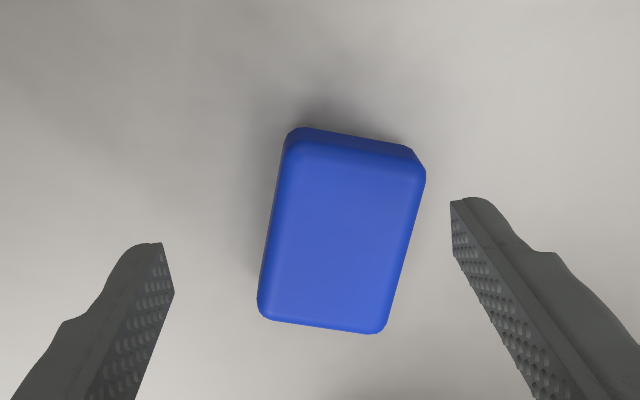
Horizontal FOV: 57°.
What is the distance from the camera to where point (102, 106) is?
212mm

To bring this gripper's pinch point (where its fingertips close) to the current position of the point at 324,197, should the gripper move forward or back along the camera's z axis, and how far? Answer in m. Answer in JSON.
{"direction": "forward", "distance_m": 0.029}

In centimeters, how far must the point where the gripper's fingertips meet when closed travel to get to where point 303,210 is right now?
3.2

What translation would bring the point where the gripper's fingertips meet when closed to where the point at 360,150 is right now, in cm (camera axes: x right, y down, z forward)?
(1.6, -3.0, 2.9)

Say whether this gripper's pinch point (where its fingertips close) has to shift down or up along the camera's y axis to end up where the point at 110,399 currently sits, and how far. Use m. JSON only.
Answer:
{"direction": "down", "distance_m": 0.025}

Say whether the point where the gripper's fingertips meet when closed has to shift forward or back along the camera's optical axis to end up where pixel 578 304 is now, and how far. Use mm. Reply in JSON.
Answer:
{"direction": "back", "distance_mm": 60}

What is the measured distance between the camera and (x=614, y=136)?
22.4 cm

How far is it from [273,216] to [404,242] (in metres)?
0.046

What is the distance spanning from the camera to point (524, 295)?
0.376 feet

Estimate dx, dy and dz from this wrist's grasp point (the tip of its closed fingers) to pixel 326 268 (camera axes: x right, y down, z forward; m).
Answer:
(0.005, 0.010, 0.038)

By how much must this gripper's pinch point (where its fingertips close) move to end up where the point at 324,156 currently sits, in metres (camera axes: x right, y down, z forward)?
(0.004, -0.028, 0.025)

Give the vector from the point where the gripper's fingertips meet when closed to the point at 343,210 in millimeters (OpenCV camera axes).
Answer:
(11, -10, 30)

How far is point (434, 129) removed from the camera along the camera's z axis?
0.723ft

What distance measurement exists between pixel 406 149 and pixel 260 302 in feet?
0.249

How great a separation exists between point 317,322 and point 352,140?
0.067m

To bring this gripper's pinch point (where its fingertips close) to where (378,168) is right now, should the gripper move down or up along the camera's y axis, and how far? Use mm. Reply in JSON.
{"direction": "up", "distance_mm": 24}

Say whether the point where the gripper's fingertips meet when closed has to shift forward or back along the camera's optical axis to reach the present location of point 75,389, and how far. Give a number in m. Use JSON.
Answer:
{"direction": "back", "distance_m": 0.062}

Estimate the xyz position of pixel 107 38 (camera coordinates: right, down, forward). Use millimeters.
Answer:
(-74, -56, 204)

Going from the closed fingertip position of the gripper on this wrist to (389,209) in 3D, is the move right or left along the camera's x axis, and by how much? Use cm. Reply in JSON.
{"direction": "right", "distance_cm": 2.6}

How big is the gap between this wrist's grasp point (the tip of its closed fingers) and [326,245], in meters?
0.035
